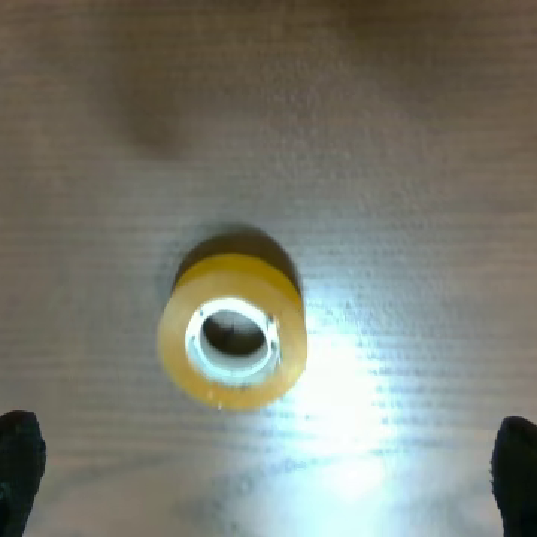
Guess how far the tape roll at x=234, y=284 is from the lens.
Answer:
roughly 16.6 cm
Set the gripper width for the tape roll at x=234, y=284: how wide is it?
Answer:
roughly 5.1 cm
